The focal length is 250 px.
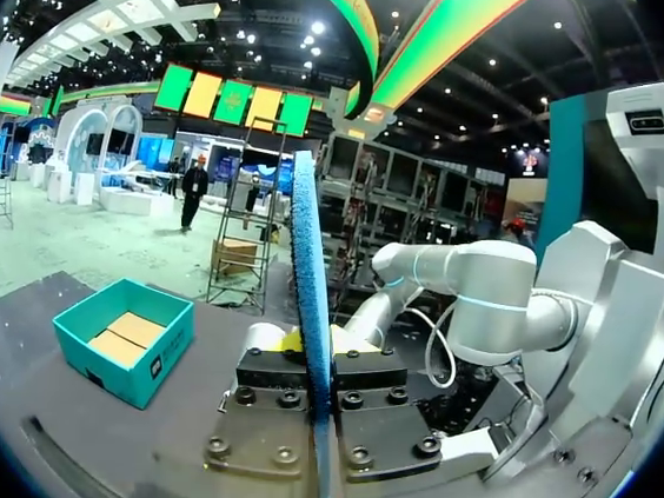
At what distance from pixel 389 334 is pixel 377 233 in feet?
3.68

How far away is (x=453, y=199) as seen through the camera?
2.31 meters

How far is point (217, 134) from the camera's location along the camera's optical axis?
602.2cm

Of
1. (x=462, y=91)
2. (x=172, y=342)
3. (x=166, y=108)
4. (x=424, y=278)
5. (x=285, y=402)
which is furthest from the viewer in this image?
(x=166, y=108)

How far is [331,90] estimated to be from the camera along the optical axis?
19.393ft

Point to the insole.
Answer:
(309, 272)

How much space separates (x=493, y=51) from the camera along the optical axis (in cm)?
285.3

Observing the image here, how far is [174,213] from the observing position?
518.5cm

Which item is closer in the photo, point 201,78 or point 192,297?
point 192,297

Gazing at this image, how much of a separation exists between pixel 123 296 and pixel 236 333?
0.45 metres

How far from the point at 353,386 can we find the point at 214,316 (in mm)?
962

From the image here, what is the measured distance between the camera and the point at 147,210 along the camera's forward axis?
4.17 m

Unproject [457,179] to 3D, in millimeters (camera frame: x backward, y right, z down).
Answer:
(-2265, 1292, -702)

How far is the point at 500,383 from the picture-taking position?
849mm

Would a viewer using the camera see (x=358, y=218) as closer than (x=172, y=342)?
No

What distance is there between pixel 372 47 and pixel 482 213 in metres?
3.79

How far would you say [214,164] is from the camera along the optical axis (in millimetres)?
6037

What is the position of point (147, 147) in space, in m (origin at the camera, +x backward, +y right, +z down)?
(-4.820, -4.861, -2.578)
